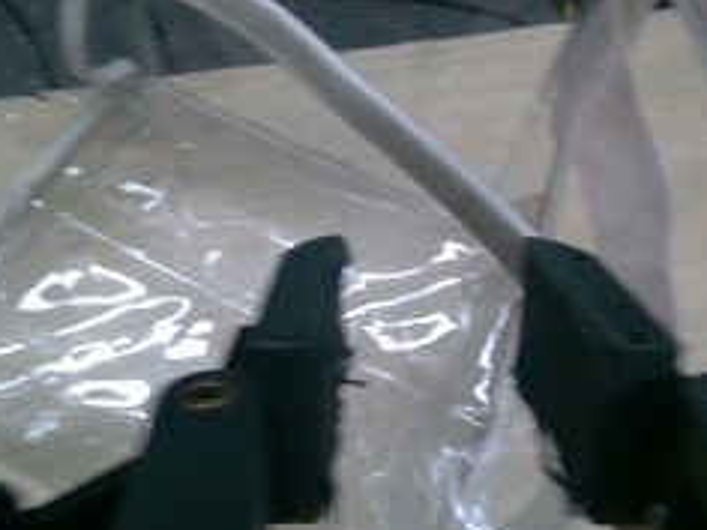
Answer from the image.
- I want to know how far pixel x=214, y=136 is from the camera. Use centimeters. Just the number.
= 34.7
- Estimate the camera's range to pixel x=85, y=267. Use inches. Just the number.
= 11.8
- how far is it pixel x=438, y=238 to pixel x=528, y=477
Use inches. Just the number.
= 4.9
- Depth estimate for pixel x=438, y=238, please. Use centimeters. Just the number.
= 34.0
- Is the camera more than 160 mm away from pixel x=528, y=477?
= yes
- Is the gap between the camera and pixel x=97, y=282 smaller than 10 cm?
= no
